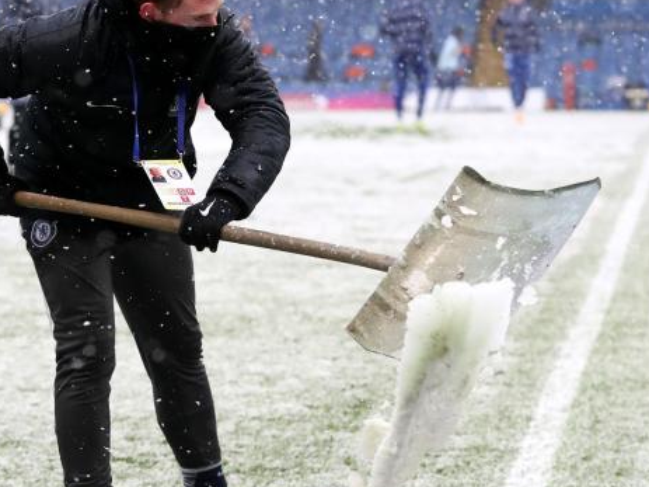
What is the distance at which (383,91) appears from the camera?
99.5ft

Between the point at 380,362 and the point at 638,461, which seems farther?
the point at 380,362

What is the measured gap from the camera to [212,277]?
7.92 metres

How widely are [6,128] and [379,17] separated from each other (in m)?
17.7

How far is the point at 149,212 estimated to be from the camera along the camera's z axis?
3.41 metres

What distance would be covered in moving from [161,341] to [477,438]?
1351 millimetres

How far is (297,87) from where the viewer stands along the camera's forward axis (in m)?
30.9

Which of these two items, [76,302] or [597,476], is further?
[597,476]

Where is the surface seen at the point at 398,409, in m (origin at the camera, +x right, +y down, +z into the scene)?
(0.13, 0.30, 3.14)

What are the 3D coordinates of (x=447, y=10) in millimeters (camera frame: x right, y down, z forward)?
(2398, -4531, 33327)

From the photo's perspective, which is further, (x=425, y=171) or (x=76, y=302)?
(x=425, y=171)

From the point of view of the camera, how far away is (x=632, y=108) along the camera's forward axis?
29247 mm

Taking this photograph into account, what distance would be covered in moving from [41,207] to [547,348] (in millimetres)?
3004

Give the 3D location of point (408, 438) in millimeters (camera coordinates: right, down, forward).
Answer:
(152, 354, 3135)

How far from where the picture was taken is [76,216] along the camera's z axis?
3450 millimetres

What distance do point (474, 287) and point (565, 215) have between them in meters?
0.29

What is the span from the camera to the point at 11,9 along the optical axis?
415 inches

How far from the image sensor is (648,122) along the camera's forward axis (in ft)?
77.4

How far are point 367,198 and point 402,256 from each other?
817 cm

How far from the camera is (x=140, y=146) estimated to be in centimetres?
342

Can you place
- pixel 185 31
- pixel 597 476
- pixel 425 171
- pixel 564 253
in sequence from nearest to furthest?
pixel 185 31 < pixel 597 476 < pixel 564 253 < pixel 425 171

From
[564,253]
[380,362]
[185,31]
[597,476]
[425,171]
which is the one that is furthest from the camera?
[425,171]

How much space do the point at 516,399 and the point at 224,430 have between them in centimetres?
95
